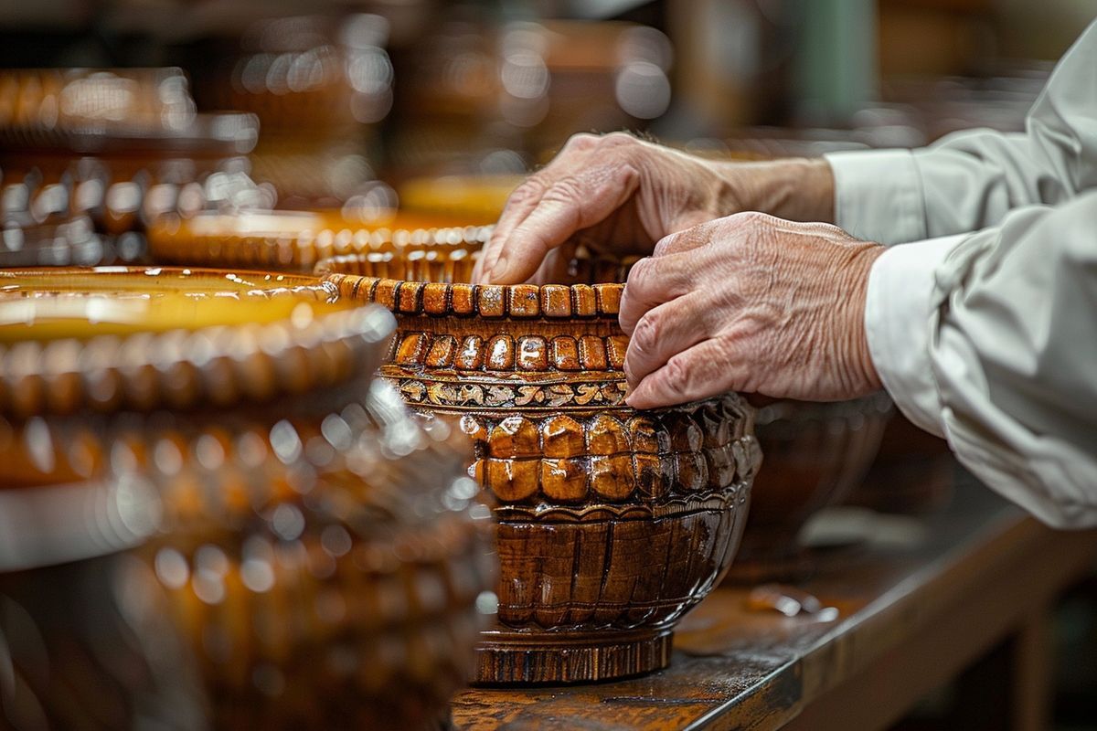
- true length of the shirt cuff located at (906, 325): 10.1cm.
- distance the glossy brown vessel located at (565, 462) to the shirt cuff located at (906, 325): 21.8cm.
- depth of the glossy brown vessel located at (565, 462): 113.9cm.
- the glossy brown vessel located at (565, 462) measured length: 26.5cm.
